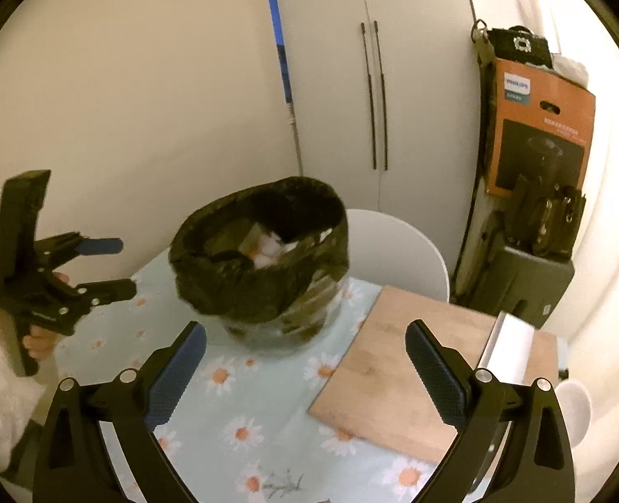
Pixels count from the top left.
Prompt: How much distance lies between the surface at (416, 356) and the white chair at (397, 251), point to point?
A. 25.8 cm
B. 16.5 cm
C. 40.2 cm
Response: C. 40.2 cm

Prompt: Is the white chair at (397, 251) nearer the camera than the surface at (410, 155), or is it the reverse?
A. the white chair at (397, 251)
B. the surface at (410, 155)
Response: A. the white chair at (397, 251)

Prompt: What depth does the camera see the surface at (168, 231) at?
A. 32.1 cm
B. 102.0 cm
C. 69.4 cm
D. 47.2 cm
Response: C. 69.4 cm

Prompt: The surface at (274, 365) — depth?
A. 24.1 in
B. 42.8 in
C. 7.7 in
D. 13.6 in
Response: D. 13.6 in

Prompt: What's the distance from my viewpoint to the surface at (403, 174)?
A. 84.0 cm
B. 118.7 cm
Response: B. 118.7 cm

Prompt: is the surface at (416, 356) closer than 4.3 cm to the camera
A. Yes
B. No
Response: B. No

